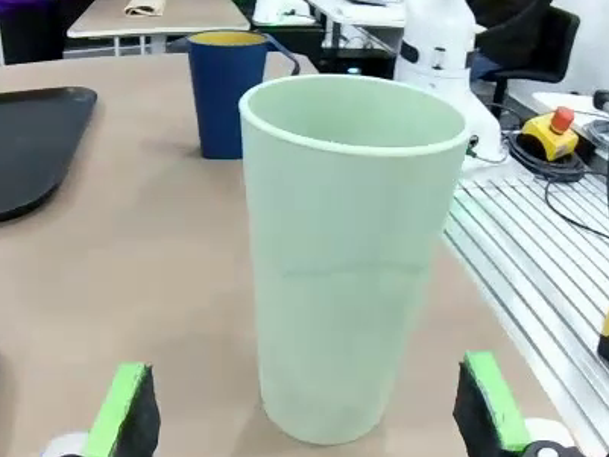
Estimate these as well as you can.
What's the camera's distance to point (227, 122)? 50.8 cm.
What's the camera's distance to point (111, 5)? 208.7 cm.
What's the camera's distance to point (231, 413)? 26.7 cm.
